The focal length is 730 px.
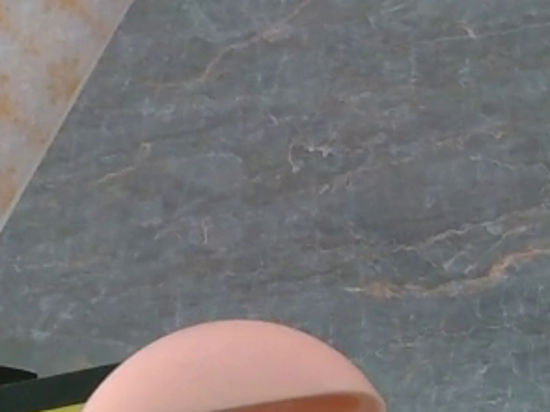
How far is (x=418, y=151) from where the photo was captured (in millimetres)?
508

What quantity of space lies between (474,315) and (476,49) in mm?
204

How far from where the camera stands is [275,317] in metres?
0.496

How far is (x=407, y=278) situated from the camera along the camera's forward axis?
0.466 meters

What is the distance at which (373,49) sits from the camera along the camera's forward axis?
1.879 feet

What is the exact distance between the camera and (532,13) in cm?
52.2

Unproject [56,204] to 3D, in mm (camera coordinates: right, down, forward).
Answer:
(-196, -1, 656)

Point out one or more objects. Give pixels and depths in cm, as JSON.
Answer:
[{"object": "open charging case", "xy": [233, 390], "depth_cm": 10.2}]

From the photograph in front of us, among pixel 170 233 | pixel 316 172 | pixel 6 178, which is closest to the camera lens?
pixel 316 172

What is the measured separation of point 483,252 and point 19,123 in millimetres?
516

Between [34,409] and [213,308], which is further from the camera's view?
[213,308]

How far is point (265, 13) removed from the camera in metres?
0.652

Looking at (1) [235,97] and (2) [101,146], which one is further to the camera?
(2) [101,146]

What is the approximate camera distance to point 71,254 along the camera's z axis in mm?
616

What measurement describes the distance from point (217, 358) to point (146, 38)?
64.7cm

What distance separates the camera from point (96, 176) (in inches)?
25.59

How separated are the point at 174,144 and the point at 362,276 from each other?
0.225 m

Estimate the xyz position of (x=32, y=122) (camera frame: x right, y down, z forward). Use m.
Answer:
(-0.257, -0.089, 0.774)
